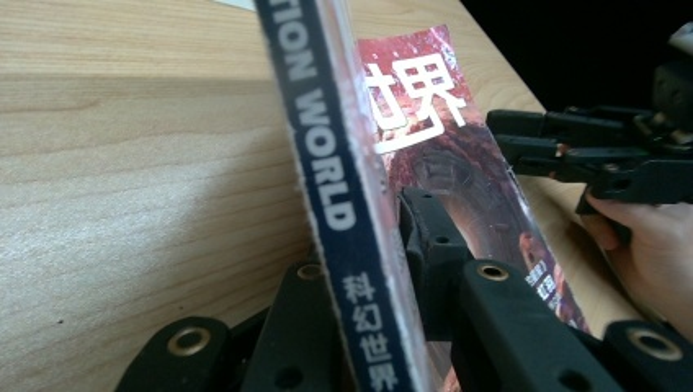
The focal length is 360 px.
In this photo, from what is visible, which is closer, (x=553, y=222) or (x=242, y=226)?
(x=242, y=226)

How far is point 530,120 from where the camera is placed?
26.1 cm

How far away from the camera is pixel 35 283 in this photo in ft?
0.292

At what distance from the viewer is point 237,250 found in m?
0.124

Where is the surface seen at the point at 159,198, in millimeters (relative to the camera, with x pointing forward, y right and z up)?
(117, -62, -1)

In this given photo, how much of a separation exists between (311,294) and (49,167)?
0.092 metres

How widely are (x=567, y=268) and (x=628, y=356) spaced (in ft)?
0.782

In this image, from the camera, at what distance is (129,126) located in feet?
0.406

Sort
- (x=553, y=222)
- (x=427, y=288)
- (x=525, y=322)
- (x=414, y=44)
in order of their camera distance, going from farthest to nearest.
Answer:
(x=553, y=222) > (x=414, y=44) > (x=427, y=288) > (x=525, y=322)

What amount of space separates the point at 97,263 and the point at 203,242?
0.030 metres

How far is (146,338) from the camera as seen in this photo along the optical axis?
96 mm

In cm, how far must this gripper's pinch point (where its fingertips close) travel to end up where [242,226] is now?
5.0

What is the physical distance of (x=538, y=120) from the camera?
26.1cm

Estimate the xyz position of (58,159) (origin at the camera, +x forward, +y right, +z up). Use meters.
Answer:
(0.106, -0.087, 0.011)

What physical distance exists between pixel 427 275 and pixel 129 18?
0.157m

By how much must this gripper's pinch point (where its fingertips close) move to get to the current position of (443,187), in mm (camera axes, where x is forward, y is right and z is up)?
(45, 34, 12)

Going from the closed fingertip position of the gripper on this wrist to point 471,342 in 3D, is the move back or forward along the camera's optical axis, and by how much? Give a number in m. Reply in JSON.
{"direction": "back", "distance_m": 0.045}

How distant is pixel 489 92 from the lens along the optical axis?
35.5cm

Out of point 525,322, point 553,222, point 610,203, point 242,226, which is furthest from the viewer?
point 553,222

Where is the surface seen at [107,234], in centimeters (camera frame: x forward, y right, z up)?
(10.3, -7.0, -1.1)

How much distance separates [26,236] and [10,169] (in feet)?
0.069

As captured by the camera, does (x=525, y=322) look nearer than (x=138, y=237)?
Yes

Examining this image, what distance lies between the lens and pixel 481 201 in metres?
0.162

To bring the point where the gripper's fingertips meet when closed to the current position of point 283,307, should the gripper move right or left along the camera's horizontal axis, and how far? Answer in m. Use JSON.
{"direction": "left", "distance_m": 0.021}

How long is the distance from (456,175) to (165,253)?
0.404 ft

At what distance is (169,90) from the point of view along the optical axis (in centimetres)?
14.0

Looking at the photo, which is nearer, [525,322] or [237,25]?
[525,322]
